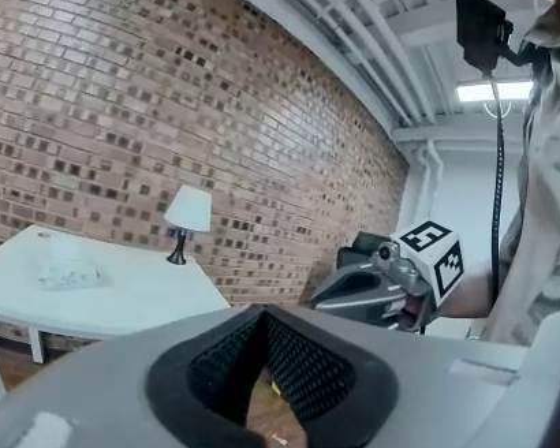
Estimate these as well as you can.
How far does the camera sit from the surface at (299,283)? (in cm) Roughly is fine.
Roughly 166 centimetres
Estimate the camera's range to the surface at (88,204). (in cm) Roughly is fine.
Roughly 67 centimetres
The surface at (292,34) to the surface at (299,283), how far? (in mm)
Roughly 1875 millimetres
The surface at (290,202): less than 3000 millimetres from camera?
Yes
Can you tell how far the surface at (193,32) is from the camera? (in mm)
Roughly 743 millimetres
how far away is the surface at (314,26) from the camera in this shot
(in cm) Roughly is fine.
Roughly 120 centimetres
